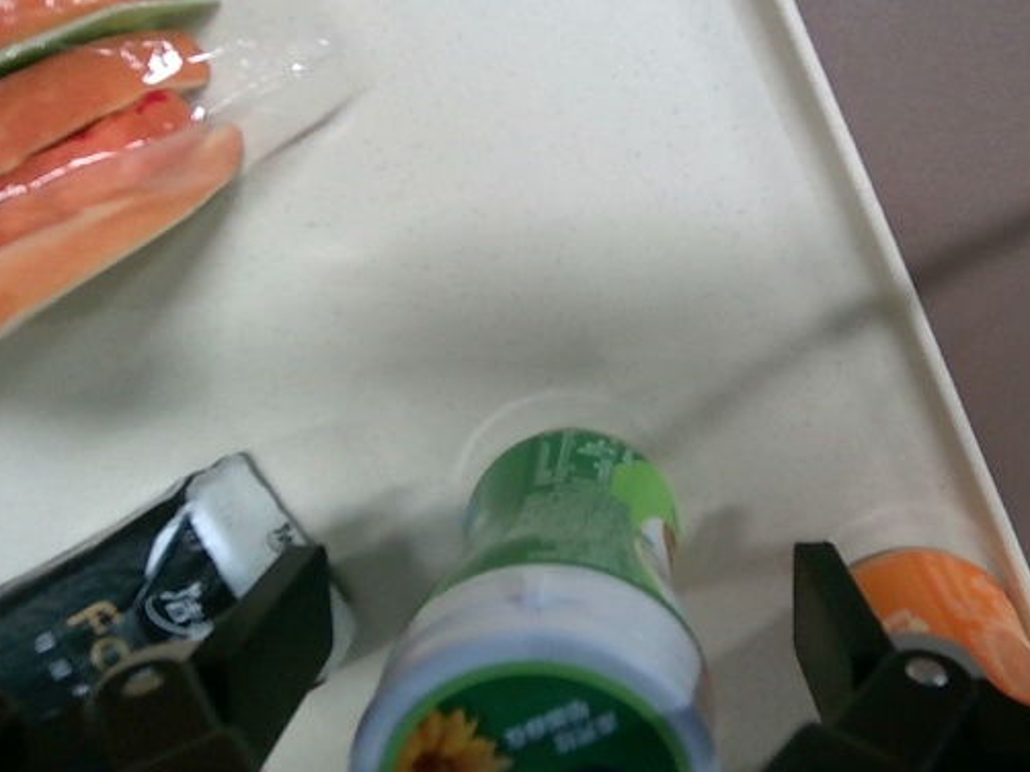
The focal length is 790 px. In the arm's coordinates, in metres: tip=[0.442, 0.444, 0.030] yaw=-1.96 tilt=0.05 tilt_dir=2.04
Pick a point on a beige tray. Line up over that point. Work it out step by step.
Beige tray: at (569, 159)
Going straight down, the gripper lands at: (569, 552)
Offset right in the image ~ -0.001 m
Offset up in the image ~ 0.075 m
Image right, in the arm's axes = (cos(yaw), sin(yaw)) = (cos(-1.96), sin(-1.96)) = (-0.379, -0.925)
Image up, in the arm's axes = (-sin(yaw), cos(yaw)) = (0.925, -0.379)
Move = offset right * image right + offset up * image up = -0.001 * (-0.379, -0.925) + 0.075 * (0.925, -0.379) = (0.070, -0.028) m
Target = tip + move = (0.442, 0.444) + (0.070, -0.028) = (0.512, 0.416) m
Distance to move = sqrt(0.070**2 + (-0.028)**2) = 0.075 m
Already lined up (within 0.02 m)? 0.075 >= 0.02, so no
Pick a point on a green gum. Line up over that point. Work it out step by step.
Green gum: at (569, 586)
Going straight down, the gripper lands at: (569, 552)
Offset right in the image ~ 0.004 m
Offset up in the image ~ 0.016 m, after correcting for the viewing angle (in raw pixels, the point is below the landing spot)
Image right, in the arm's axes = (cos(yaw), sin(yaw)) = (cos(-1.96), sin(-1.96)) = (-0.379, -0.925)
Image up, in the arm's axes = (-sin(yaw), cos(yaw)) = (0.925, -0.379)
Move = offset right * image right + offset up * image up = 0.004 * (-0.379, -0.925) + 0.016 * (0.925, -0.379) = (0.013, -0.010) m
Target = tip + move = (0.442, 0.444) + (0.013, -0.010) = (0.455, 0.434) m
Distance to move = sqrt(0.013**2 + (-0.010)**2) = 0.016 m
Already lined up (within 0.02 m)? 0.016 < 0.02, so yes
